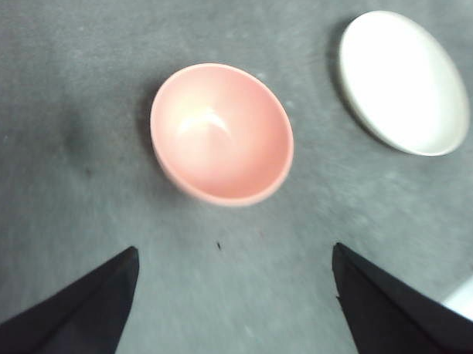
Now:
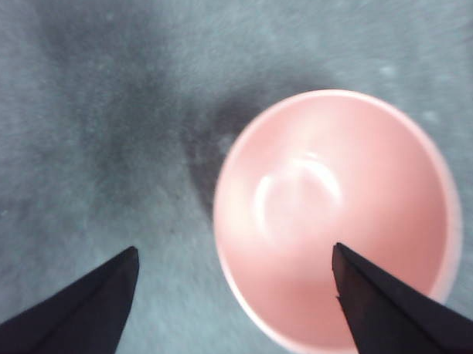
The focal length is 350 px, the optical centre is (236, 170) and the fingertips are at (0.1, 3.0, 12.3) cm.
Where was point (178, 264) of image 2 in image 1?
[126, 180]
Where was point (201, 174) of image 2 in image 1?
[141, 125]
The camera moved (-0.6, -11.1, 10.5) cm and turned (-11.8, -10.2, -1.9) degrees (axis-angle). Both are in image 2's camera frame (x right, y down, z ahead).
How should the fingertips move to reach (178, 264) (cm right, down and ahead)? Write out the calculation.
Same point in image 1: (126, 180)
Lens distortion: small
With the camera's turn undone = (126, 180) rotated by (11.8, 10.2, 1.9) degrees = (191, 106)
Parallax in y = 106 − 264 = -158 px
Pixels from centre = 106 − 170 = -64 px
Depth = (focal length × move down − pixels from centre × move ahead) ÷ parallax = (350 × (-11.1) − (-64) × 10.5) ÷ (-158) = (-3885 − (-672)) ÷ (-158) = -3213 ÷ (-158) = 20.3 cm
Right of the camera = (x − centre x) × depth ÷ focal length = (178 − 236) × 20.3 ÷ 350 = -3.4 cm
Down from the camera = (y − centre y) × depth ÷ focal length = (264 − 170) × 20.3 ÷ 350 = 5.5 cm
From the fingertips = (right, down, depth) − fingertips = (-3.4, 5.5, 20.3) − (0.1, 3.0, 12.3) = (-3.5, 2.5, 8.0) cm
Between the fingers? no
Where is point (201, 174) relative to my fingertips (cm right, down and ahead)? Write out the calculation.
Same point in image 1: (141, 125)
Lens distortion: small
With the camera's turn undone = (141, 125) rotated by (11.8, 10.2, 1.9) degrees = (205, 49)
Parallax in y = 49 − 174 = -125 px
Pixels from centre = 49 − 170 = -121 px
Depth = (focal length × move down − pixels from centre × move ahead) ÷ parallax = (350 × (-11.1) − (-121) × 10.5) ÷ (-125) = (-3885 − (-1270.5)) ÷ (-125) = -2614.5 ÷ (-125) = 20.9 cm
Right of the camera = (x − centre x) × depth ÷ focal length = (201 − 236) × 20.9 ÷ 350 = -2.1 cm
Down from the camera = (y − centre y) × depth ÷ focal length = (174 − 170) × 20.9 ÷ 350 = 0.2 cm
From the fingertips = (right, down, depth) − fingertips = (-2.1, 0.2, 20.9) − (0.1, 3.0, 12.3) = (-2.2, -2.8, 8.6) cm
Between the fingers? no
